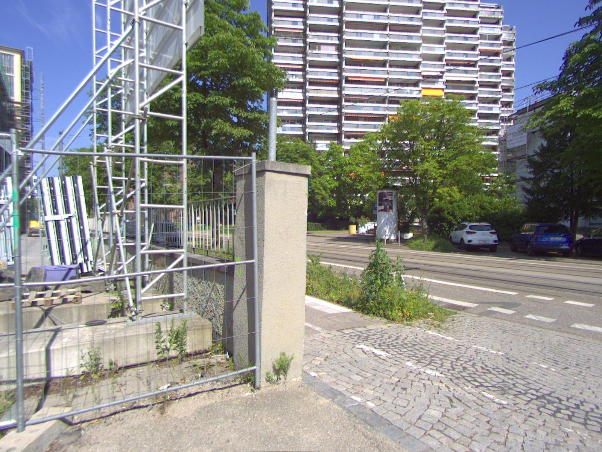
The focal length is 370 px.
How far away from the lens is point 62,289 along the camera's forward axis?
5.82 metres

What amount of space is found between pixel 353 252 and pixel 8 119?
67.6 metres

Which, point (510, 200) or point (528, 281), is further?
point (510, 200)

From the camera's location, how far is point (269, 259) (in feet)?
10.9

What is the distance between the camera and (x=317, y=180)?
42.8 metres

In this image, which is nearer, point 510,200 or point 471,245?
point 471,245

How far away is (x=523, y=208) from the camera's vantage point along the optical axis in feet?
80.8

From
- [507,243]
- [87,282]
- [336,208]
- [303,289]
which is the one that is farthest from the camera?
[336,208]

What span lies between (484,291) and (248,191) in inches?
297

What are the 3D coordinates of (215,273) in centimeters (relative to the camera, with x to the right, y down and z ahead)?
(-99, 52, 419)

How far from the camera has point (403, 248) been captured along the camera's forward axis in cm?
2112

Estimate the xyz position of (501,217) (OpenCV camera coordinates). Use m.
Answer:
(14.01, -0.60, 26.66)

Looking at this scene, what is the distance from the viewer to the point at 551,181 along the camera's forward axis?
2224 cm

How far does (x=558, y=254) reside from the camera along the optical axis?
17.8 meters

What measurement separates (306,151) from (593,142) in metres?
25.8

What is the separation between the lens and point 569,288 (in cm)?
902

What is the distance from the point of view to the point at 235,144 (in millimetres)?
14758

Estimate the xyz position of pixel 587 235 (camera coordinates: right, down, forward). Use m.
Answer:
(13.54, 0.44, 18.18)

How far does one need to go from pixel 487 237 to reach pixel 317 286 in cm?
1606

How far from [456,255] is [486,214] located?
39.8 feet

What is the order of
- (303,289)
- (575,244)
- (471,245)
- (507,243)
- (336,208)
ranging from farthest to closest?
(336,208) → (471,245) → (507,243) → (575,244) → (303,289)

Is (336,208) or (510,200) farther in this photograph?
(336,208)

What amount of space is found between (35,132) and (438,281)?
9467mm
